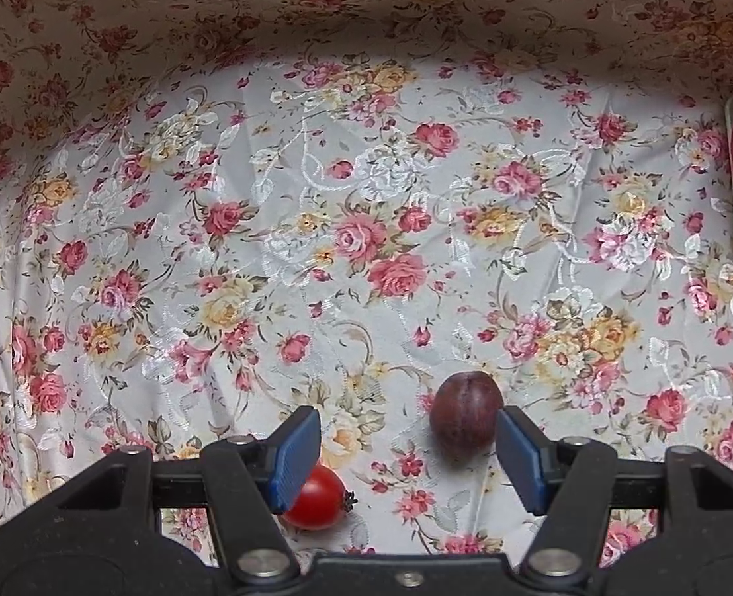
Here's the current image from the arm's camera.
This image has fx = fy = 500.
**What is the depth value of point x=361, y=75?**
About 29 centimeters from the camera.

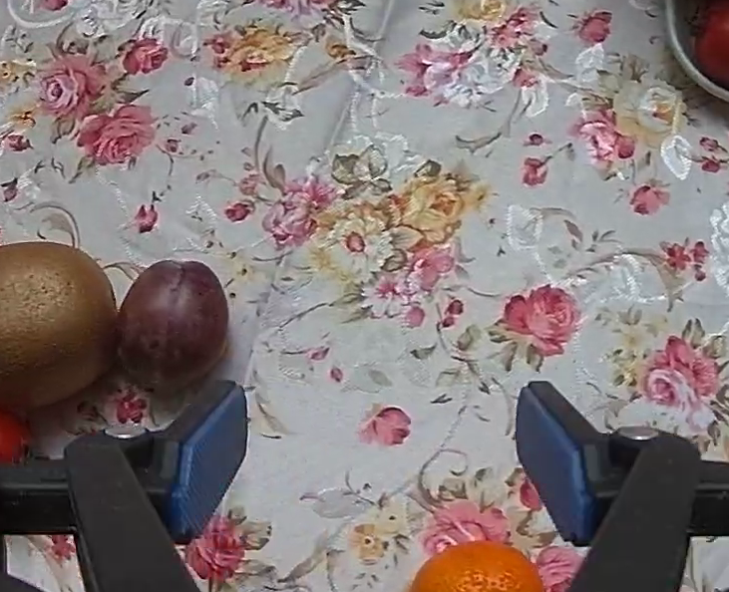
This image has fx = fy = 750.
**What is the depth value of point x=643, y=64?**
About 26 centimeters from the camera.

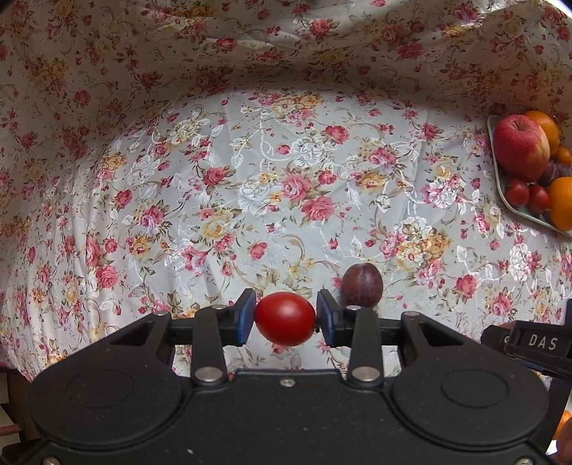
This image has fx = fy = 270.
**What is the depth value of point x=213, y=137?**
About 27 centimeters from the camera.

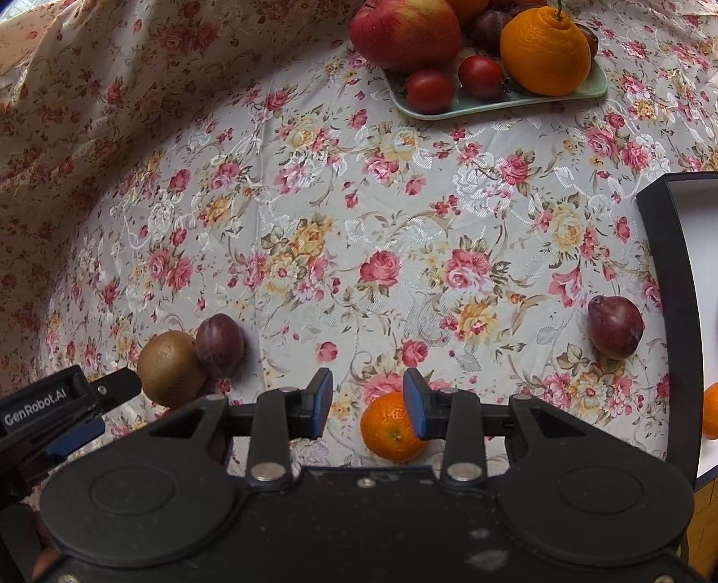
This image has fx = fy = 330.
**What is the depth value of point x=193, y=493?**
About 5 centimeters from the camera.

